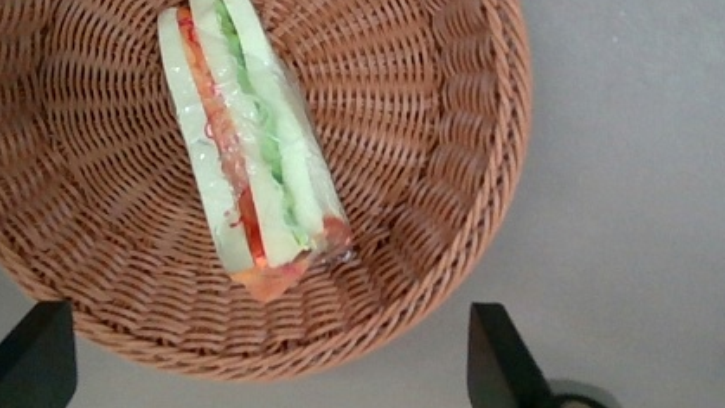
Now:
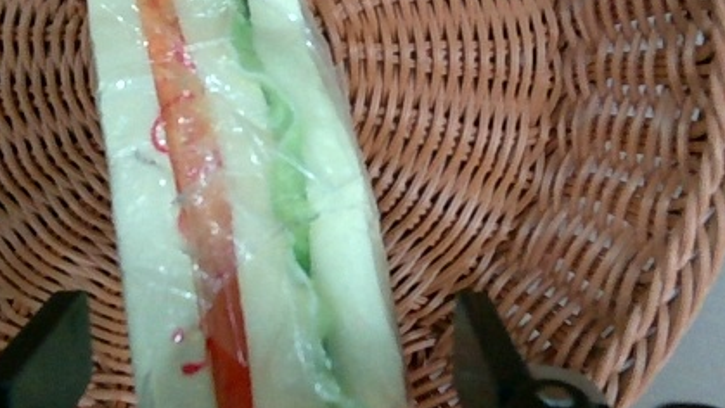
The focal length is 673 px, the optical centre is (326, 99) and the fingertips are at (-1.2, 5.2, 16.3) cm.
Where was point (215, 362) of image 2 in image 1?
[244, 222]
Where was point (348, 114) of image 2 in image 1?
[303, 107]
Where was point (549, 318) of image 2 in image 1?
[445, 206]
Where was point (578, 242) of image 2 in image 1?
[457, 161]
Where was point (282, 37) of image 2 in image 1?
[262, 74]
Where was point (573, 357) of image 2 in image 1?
[455, 224]
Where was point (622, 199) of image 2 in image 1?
[473, 133]
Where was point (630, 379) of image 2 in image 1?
[483, 232]
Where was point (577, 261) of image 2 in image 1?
[456, 171]
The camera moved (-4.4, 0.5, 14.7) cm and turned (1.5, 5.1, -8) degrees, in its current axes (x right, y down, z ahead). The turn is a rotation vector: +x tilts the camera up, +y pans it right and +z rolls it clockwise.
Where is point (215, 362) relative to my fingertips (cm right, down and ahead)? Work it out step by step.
In image 1: (244, 222)
Lens distortion: small
Corrected for the turn = (244, 222) rotated by (-1.5, -5.1, 8) degrees = (164, 225)
Shift in y = 225 - 362 = -137 px
Pixels from centre = 225 - 99 = 126 px
Depth = (focal length · move down - pixels from centre · move ahead) / shift = (673 · 0.5 - 126 · 14.7) / (-137) = (336.5 - 1852.2) / (-137) = -1515.7 / (-137) = 11.1 cm
Right of the camera = (x - centre x) · depth / focal length = (215 - 326) · 11.1 / 673 = -1.8 cm
Down from the camera = (y - centre y) · depth / focal length = (362 - 99) · 11.1 / 673 = 4.3 cm
Offset = (right, down, depth) - fingertips = (-1.8, 4.3, 11.1) - (-1.2, 5.2, 16.3) = (-0.6, -0.9, -5.2) cm
Between the fingers? no
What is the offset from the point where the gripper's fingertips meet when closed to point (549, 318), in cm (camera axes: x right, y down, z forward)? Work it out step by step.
In image 1: (445, 206)
Lens distortion: small
Corrected for the turn = (445, 206) rotated by (-1.5, -5.1, 8) degrees = (368, 234)
Shift in x = 368 - 549 = -181 px
Pixels from centre = 368 - 326 = 42 px
Depth = (focal length · move right - pixels from centre · move ahead) / shift = (673 · (-4.4) - 42 · 14.7) / (-181) = (-2961.2 - 617.4) / (-181) = -3578.6 / (-181) = 19.8 cm
Right of the camera = (x - centre x) · depth / focal length = (549 - 326) · 19.8 / 673 = 6.6 cm
Down from the camera = (y - centre y) · depth / focal length = (318 - 99) · 19.8 / 673 = 6.4 cm
Offset = (right, down, depth) - fingertips = (6.6, 6.4, 19.8) - (-1.2, 5.2, 16.3) = (7.8, 1.2, 3.5) cm
Between the fingers? no
